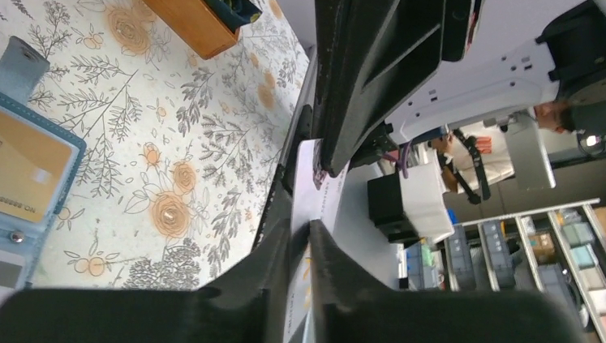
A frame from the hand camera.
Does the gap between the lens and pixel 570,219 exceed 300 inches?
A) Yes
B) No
B) No
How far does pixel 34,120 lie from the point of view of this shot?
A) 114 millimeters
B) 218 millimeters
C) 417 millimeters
B) 218 millimeters
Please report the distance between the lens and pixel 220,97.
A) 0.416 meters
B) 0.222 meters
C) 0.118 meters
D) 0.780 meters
A) 0.416 meters
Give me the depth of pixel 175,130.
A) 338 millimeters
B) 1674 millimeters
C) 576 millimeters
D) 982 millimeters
A) 338 millimeters
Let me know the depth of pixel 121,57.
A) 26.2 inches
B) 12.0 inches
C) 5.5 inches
B) 12.0 inches
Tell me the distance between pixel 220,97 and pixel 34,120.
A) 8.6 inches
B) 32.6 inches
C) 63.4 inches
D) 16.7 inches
A) 8.6 inches
